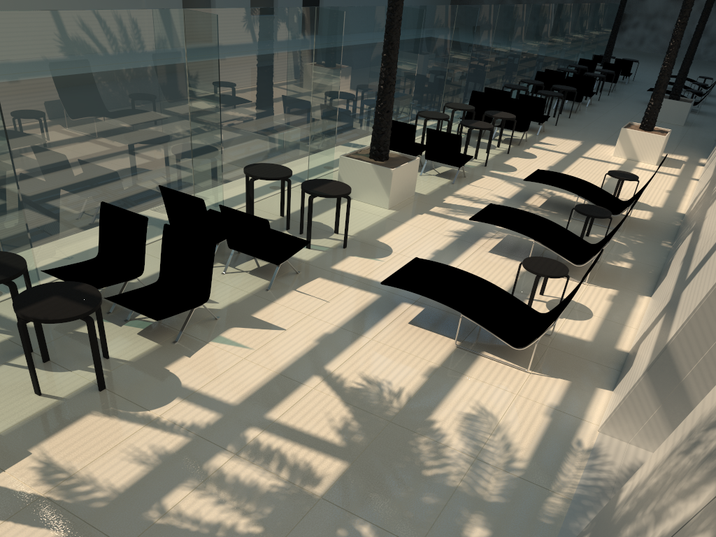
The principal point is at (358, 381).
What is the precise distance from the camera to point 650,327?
21.1 feet

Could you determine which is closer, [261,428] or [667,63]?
[261,428]

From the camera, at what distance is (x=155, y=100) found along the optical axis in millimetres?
7272

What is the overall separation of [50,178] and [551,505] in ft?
19.5

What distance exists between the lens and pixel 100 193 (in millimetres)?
7066

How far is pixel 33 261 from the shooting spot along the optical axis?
6.08 metres

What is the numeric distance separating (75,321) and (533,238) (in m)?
5.86

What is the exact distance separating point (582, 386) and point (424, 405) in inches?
69.6

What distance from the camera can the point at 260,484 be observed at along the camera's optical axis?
15.3 feet

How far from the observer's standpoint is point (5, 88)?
5.73 meters

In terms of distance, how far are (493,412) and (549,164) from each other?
959 cm

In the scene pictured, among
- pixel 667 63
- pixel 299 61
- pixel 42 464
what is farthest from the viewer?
pixel 667 63

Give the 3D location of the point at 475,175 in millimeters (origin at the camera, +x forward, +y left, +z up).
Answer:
(12078, -2334, 4083)

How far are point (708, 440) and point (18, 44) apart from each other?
6.54 metres

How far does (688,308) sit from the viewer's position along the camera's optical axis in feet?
16.3

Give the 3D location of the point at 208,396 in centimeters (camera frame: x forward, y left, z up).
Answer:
(549, 135, -13)

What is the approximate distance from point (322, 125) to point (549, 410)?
667 centimetres

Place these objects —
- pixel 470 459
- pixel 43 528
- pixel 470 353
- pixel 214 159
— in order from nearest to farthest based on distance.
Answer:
pixel 43 528 → pixel 470 459 → pixel 470 353 → pixel 214 159

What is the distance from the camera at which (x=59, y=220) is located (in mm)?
6732

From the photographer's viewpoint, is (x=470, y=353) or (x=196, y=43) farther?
(x=196, y=43)

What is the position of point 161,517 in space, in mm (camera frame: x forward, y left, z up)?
(4310, 1392, -955)

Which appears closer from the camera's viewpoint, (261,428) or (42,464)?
(42,464)

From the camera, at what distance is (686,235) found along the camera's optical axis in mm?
8629
